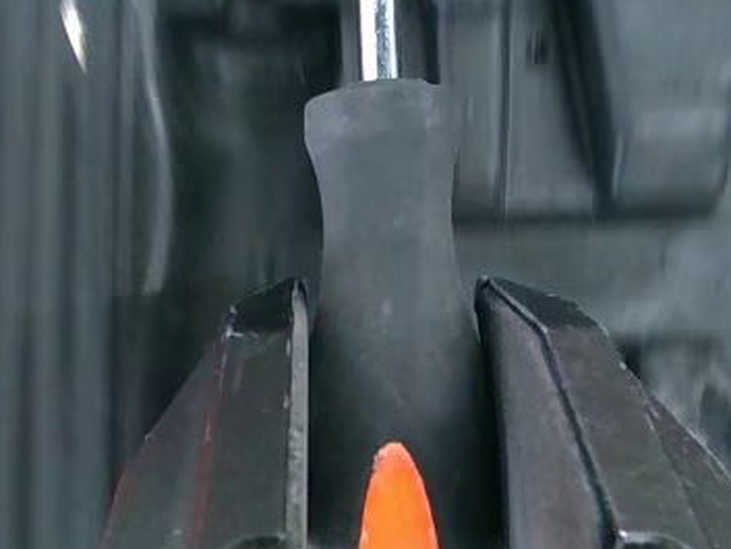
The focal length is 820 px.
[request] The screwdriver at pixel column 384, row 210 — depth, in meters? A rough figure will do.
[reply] 0.09 meters.
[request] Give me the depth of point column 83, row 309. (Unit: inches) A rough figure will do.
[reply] 4 inches.
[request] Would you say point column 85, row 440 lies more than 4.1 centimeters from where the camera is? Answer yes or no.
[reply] Yes.
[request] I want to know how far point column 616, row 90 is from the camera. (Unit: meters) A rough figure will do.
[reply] 0.11 meters.
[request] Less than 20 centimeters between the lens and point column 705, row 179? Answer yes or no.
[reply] Yes.
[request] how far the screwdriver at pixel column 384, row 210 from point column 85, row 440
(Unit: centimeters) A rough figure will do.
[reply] 5 centimeters.
